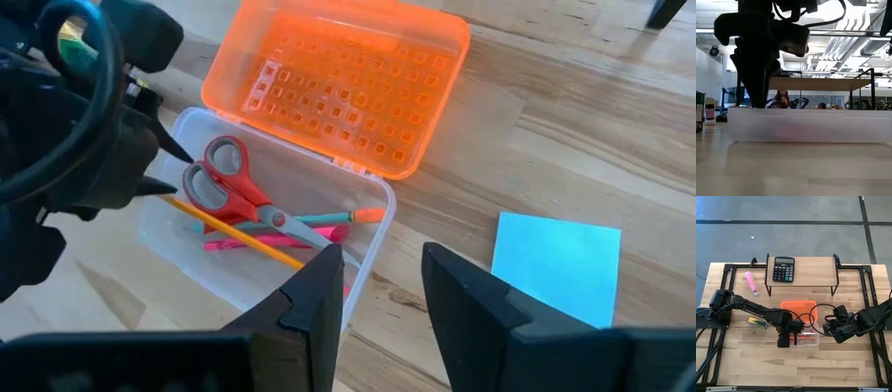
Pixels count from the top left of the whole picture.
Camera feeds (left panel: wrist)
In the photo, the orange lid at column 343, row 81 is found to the left of the gripper.
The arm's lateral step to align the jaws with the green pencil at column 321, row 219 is 3.9 centimeters left.
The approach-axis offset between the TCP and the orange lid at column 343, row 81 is 24.2 centimeters.
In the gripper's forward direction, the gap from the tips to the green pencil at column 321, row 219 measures 17.6 centimeters.
